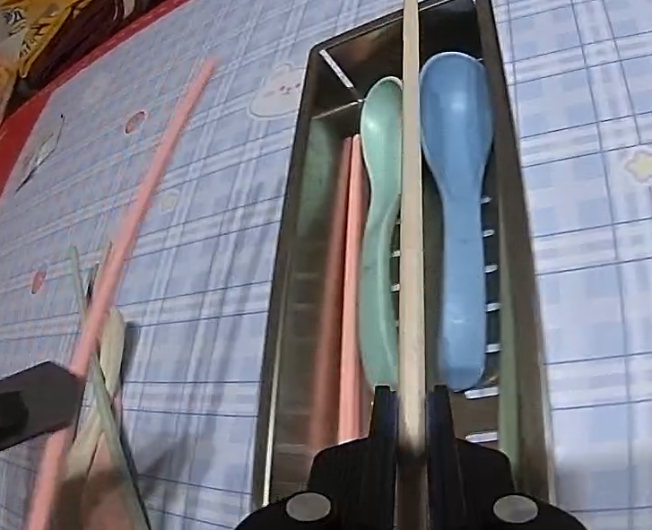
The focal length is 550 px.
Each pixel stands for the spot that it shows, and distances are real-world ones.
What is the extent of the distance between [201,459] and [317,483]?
172 mm

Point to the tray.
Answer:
[291, 238]

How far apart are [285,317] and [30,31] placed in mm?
1001

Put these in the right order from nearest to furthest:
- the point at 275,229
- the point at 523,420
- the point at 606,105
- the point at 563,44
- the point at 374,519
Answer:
the point at 374,519 < the point at 523,420 < the point at 606,105 < the point at 563,44 < the point at 275,229

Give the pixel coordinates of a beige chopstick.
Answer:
(412,220)

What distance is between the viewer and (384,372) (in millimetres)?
191

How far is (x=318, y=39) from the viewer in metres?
0.35

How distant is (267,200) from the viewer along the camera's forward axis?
29.7 cm

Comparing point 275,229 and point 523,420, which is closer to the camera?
point 523,420

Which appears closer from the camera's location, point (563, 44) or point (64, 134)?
point (563, 44)

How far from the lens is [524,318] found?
14.5 cm

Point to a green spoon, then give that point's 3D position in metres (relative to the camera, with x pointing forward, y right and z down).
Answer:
(380,166), at (0.239, 0.024, -0.043)

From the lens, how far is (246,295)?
0.895 feet

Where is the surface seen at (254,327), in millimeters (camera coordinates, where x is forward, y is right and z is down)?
(259, -34, 30)

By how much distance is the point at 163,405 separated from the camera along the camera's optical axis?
0.27m

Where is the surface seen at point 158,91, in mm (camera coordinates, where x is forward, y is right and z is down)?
(461, -153, -152)

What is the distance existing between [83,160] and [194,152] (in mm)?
191

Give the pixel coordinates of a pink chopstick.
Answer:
(353, 273)

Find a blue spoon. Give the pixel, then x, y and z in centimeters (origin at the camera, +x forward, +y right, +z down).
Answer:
[456,202], at (20.2, 4.9, -2.4)

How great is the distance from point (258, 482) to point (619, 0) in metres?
0.27

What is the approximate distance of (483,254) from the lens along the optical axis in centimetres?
19.0

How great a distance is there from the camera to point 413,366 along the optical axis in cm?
12.6
